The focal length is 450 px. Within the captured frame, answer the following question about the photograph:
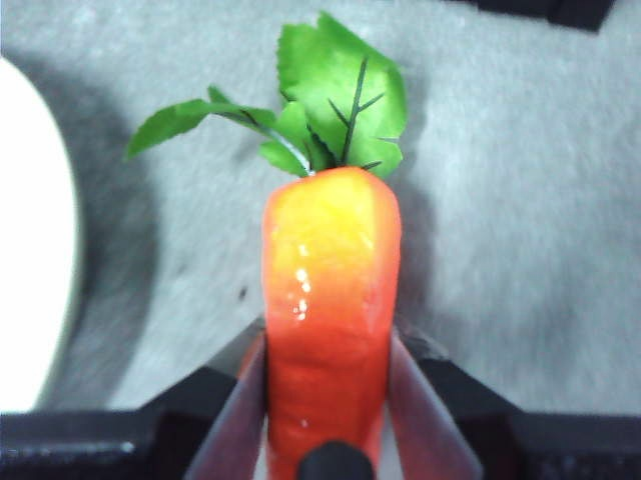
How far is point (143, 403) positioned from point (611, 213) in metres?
0.16

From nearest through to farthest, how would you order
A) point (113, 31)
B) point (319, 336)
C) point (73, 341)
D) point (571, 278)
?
1. point (319, 336)
2. point (571, 278)
3. point (73, 341)
4. point (113, 31)

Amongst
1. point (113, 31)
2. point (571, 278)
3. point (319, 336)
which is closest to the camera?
point (319, 336)

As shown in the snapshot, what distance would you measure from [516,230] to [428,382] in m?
0.07

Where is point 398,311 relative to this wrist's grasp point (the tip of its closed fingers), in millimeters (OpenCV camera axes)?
(22, -3, 8)

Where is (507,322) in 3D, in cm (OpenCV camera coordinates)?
(5.3, 2.5, 13.6)

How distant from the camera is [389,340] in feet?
0.38

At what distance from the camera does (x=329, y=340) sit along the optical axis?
0.10m

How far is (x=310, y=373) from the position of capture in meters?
0.10

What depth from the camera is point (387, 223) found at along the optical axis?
0.360ft

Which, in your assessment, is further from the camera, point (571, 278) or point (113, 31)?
point (113, 31)

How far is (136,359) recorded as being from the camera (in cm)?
15.2

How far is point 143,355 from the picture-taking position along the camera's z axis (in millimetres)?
152

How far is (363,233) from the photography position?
0.10 m

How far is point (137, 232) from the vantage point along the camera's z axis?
0.16 metres

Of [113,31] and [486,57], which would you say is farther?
[113,31]

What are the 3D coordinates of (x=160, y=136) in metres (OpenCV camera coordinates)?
(-0.043, -0.026, 0.117)

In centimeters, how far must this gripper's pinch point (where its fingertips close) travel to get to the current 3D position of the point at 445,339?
3.6

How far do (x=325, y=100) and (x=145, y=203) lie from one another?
0.255 ft

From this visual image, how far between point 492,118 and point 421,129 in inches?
0.93

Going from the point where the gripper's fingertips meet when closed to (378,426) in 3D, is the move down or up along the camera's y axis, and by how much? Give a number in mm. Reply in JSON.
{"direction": "down", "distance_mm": 21}

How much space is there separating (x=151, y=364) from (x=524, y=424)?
125 mm

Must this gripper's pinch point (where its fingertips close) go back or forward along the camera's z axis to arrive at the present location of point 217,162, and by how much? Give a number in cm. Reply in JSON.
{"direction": "forward", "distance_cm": 3.2}

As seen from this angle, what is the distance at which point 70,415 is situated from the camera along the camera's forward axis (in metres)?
0.06

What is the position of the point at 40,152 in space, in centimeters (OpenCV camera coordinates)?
(-9.8, -2.9, 15.4)

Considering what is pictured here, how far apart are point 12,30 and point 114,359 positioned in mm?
157

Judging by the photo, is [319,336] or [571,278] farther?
[571,278]
